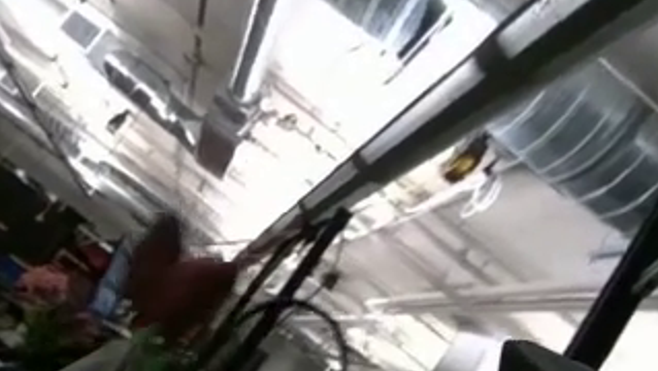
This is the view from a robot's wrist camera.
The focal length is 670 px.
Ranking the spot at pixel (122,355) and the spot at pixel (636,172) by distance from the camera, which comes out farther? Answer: the spot at pixel (636,172)
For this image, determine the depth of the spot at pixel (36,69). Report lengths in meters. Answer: ~5.34 meters
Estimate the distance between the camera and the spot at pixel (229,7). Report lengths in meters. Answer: ~4.29 meters
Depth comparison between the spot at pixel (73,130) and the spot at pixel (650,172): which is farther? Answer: the spot at pixel (73,130)
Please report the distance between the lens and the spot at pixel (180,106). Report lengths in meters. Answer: ~5.46 meters
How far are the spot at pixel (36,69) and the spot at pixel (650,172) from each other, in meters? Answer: ~4.58 meters
